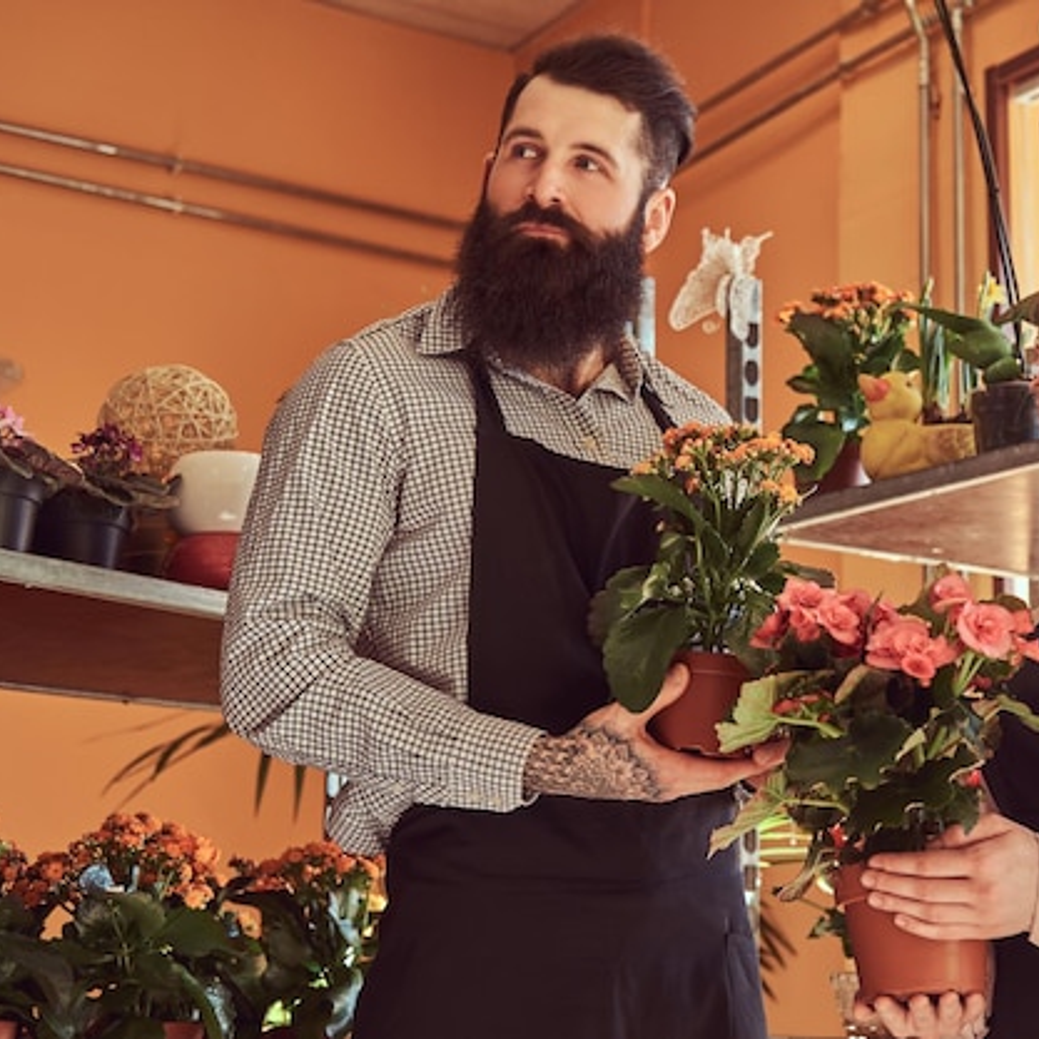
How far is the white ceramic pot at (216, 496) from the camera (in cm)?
261.5
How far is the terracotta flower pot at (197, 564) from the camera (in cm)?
253.7
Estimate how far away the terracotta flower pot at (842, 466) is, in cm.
284.2
